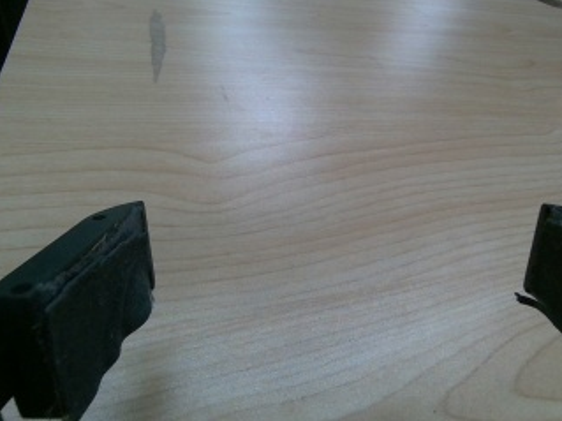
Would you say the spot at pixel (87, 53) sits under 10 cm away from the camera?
no

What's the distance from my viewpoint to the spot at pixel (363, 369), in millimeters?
Looks like 118 mm.

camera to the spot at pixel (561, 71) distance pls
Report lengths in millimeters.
About 309 mm.

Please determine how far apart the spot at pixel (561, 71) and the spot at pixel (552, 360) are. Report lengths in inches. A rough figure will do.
Looks like 11 in.

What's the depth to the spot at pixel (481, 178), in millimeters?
Maybe 192 mm.

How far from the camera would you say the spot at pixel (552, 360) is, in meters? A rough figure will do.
Roughly 0.13 m from the viewpoint.

